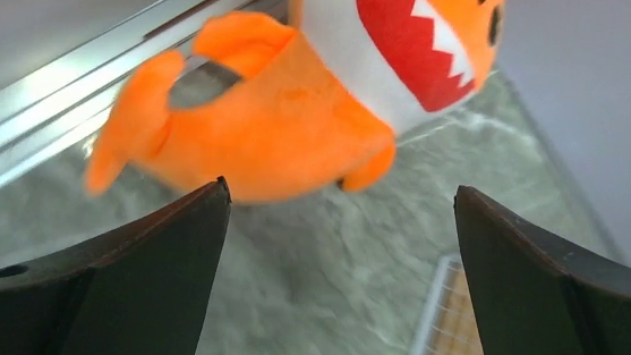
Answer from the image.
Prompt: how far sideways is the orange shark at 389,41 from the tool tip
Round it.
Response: right by 2 cm

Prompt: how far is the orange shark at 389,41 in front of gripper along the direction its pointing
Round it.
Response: 7 cm

